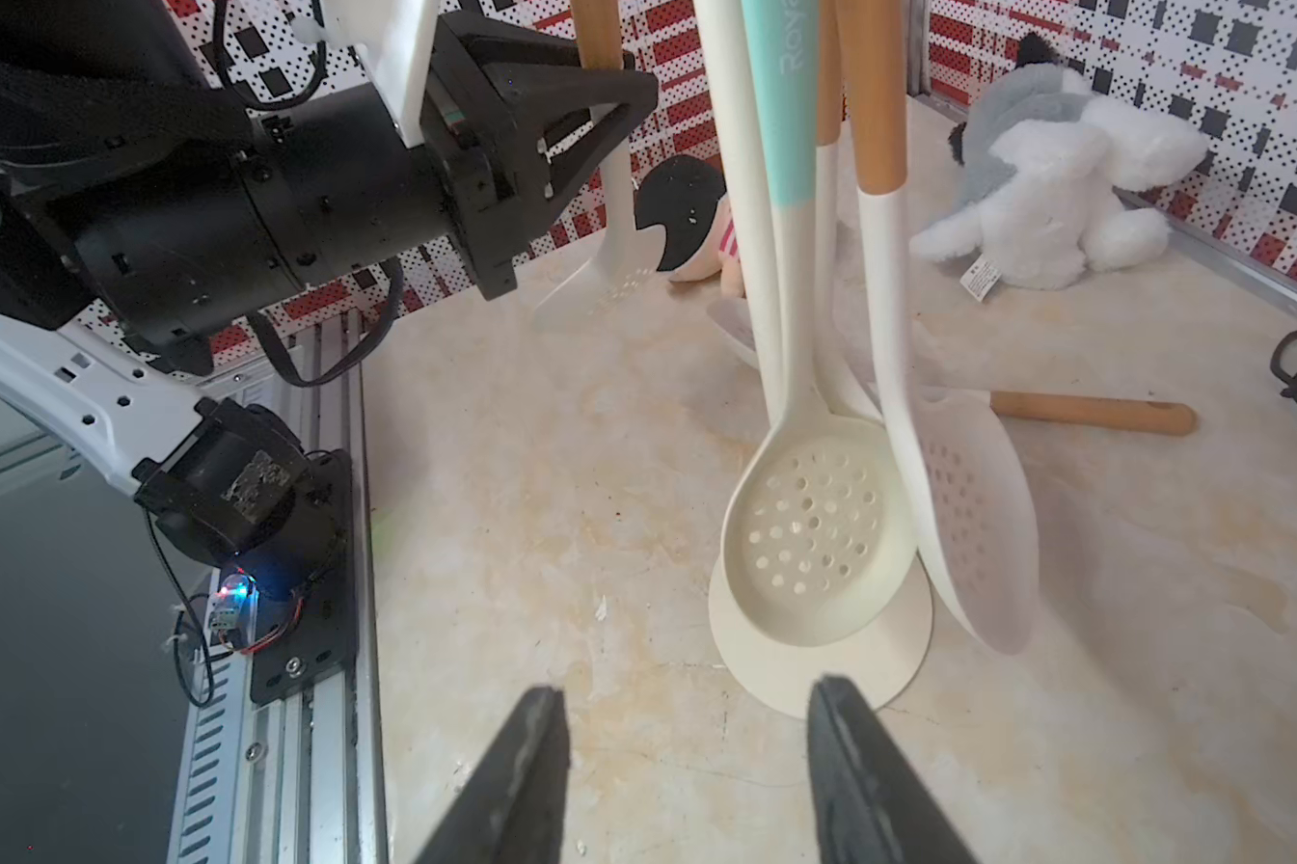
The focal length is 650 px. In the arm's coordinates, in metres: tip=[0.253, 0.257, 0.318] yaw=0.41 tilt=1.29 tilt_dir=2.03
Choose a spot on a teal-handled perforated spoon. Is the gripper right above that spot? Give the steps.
Teal-handled perforated spoon: at (814, 537)
Where the gripper would land: below the picture
Offset right in the picture ≈ 0.034 m
Offset up in the picture ≈ 0.139 m
Picture right, in the arm's axes = (cos(yaw), sin(yaw)) = (cos(0.41), sin(0.41)) = (0.917, 0.399)
Picture up, in the arm's axes = (-sin(yaw), cos(yaw)) = (-0.399, 0.917)
Move = offset right · picture right + offset up · picture up = 0.034 · (0.917, 0.399) + 0.139 · (-0.399, 0.917) = (-0.024, 0.141) m
New position = tip + move = (0.253, 0.257) + (-0.024, 0.141) = (0.229, 0.398) m
Distance to move = √((-0.024)² + 0.141²) = 0.143 m
Lined up (within 0.02 m)? 0.143 ≥ 0.02, so no
